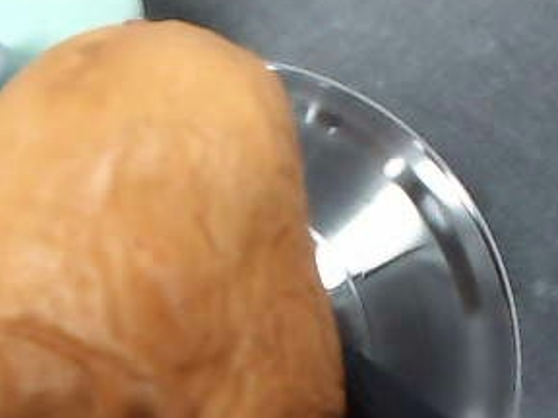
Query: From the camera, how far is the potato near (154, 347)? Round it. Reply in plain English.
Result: Measured from the camera, the potato near (154, 347) is 9 cm away.
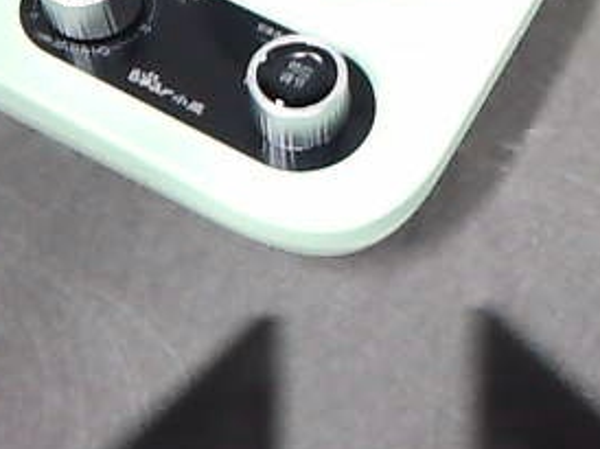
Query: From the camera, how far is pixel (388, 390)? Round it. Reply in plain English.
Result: Measured from the camera, pixel (388, 390) is 35 cm away.
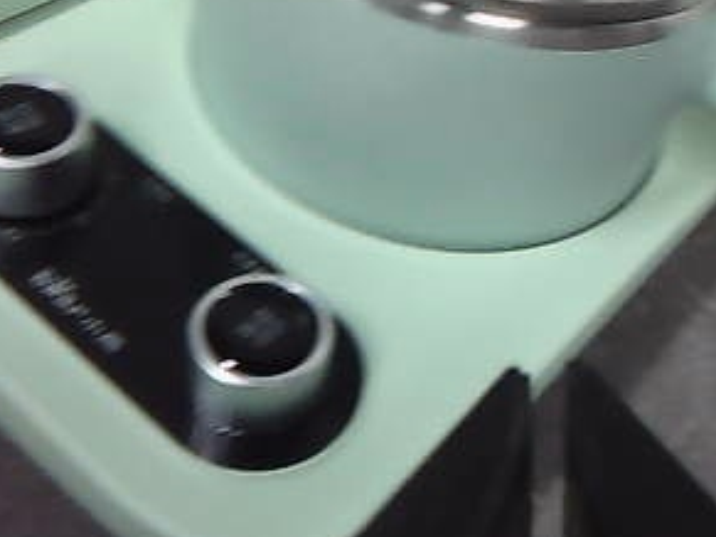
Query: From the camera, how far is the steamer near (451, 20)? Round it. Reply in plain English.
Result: Measured from the camera, the steamer near (451, 20) is 25 cm away.
